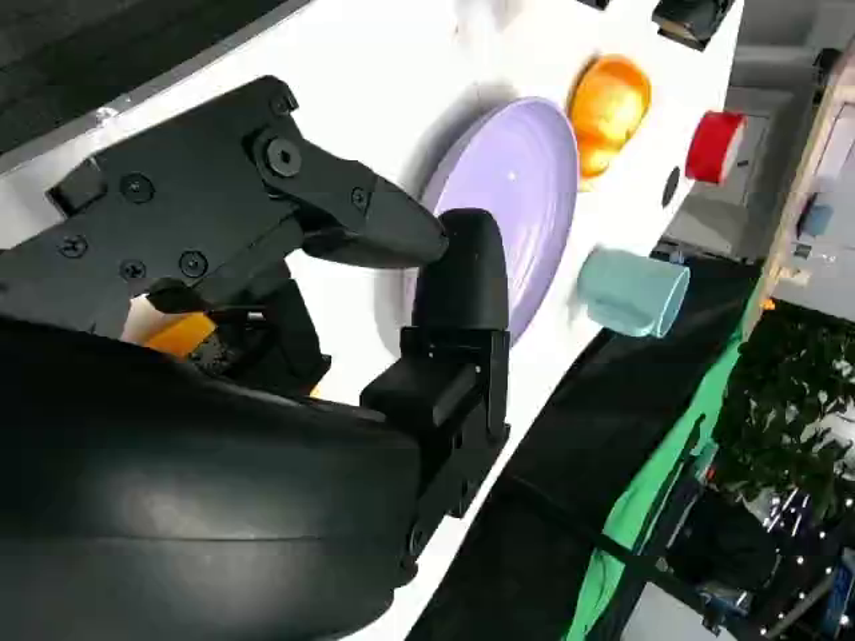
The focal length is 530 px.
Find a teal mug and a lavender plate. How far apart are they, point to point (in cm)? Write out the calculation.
Teal mug: pixel (633, 294), depth ~ 52.8 cm
Lavender plate: pixel (512, 167), depth ~ 36.0 cm
Gap in the image plane ~ 16.9 cm
Depth gap = 52.8 - 36.0 = 16.8 cm
Distance = sqrt(gap in the image plane**2 + depth gap**2) = sqrt(16.9**2 + 16.8**2) = 23.8 cm
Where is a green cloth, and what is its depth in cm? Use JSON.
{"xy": [628, 517], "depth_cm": 92.8}
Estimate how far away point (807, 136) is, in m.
1.762
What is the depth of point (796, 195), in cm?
170.7
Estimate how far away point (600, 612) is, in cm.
88.0
